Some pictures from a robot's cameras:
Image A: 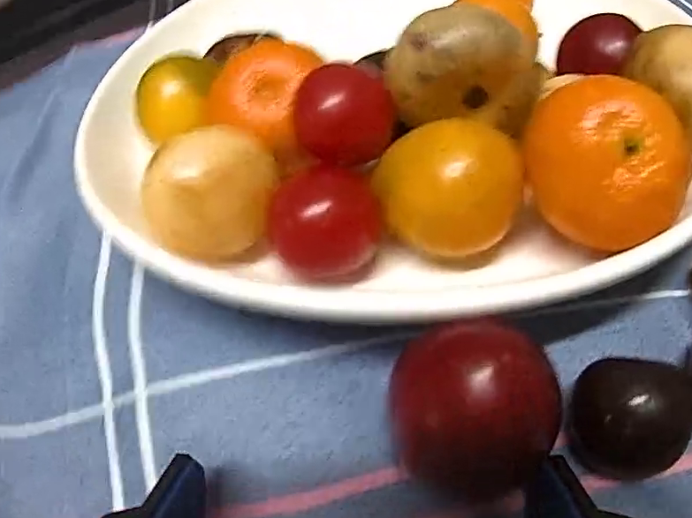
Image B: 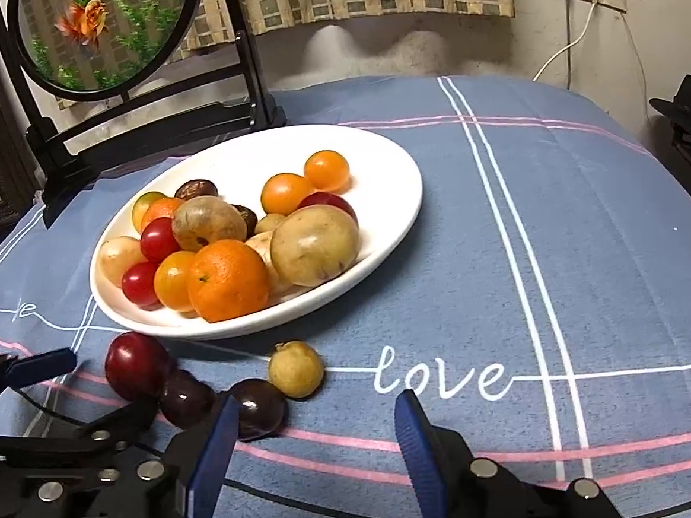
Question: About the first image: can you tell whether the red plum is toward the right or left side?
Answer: right

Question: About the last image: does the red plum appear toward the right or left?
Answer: left

